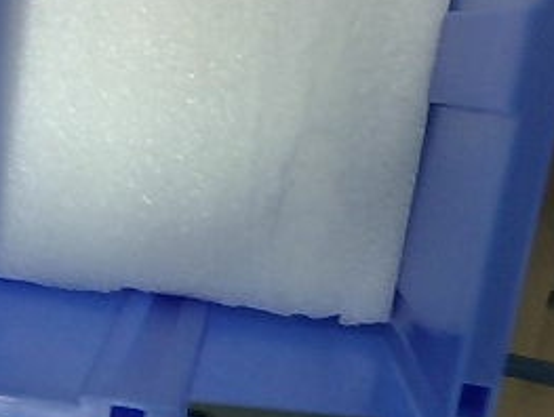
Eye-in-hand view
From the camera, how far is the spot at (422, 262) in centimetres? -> 34.1
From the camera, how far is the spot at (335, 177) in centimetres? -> 36.6
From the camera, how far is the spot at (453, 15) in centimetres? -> 34.1
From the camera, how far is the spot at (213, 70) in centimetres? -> 36.0
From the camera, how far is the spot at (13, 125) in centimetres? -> 36.3
